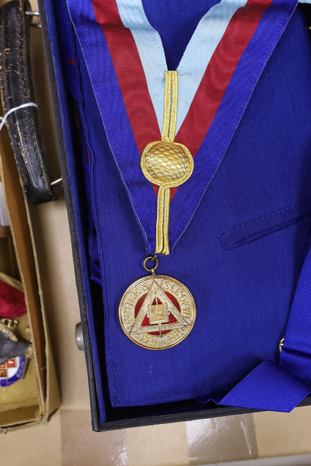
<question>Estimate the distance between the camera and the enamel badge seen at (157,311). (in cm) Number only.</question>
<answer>46.1</answer>
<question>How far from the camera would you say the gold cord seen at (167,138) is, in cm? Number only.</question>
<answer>46.3</answer>
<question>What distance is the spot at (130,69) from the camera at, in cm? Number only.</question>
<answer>46.5</answer>
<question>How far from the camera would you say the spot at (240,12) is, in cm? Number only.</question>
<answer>48.7</answer>
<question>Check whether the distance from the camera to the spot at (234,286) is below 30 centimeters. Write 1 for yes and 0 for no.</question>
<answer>0</answer>
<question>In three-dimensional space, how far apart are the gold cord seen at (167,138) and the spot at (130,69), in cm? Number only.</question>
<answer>7.8</answer>
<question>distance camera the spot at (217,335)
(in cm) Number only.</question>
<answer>48.0</answer>
